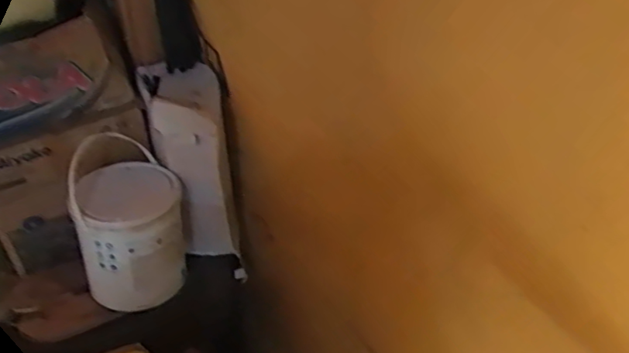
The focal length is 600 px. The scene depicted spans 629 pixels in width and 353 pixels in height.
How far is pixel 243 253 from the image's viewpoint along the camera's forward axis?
3.898ft

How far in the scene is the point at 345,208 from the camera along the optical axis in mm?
1099

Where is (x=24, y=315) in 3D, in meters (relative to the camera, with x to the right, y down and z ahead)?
(-0.512, 0.245, 1.056)

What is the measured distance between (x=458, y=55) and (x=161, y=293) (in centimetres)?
63.8

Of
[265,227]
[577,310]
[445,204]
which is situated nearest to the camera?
[577,310]

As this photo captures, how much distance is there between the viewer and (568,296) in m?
0.613

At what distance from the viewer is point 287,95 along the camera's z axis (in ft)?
3.366

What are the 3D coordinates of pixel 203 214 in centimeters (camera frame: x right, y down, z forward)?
(-20.7, 7.1, 111.5)

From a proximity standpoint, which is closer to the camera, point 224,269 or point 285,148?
point 285,148

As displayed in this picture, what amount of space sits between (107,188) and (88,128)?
4.37 inches

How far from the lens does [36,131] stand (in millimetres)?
1012

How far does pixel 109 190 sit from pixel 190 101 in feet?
0.709

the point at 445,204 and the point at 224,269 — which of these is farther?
the point at 224,269

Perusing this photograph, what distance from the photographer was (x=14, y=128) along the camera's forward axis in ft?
3.318

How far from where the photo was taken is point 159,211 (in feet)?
3.485

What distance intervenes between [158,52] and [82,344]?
55.5cm

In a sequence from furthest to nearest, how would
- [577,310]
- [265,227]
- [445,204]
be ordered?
[265,227] > [445,204] > [577,310]

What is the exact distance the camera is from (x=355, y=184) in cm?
107.5

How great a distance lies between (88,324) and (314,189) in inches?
18.37

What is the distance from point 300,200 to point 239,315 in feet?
1.122

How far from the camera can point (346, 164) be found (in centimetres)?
106.3

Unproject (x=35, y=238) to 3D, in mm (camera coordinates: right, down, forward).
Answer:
(-516, 115, 1105)
